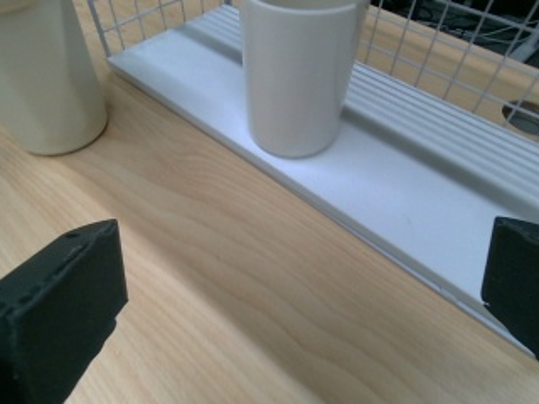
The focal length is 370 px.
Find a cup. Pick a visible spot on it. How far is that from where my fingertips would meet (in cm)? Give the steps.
Where the fingertips would meet: at (299, 223), depth ≈ 11.2 cm
Cup: at (302, 32), depth ≈ 17.8 cm
Ahead = object depth − fingertip depth = 17.8 − 11.2 = 6.6 cm
Right of the fingertips ≈ 0.7 cm
Down from the fingertips ≈ -8.9 cm
Distance = √(ahead² + right² + down²) = √(6.6² + 0.7² + (-8.9)²) = 11.1 cm
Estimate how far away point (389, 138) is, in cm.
27.3
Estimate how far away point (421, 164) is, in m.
0.26
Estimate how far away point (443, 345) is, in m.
0.20
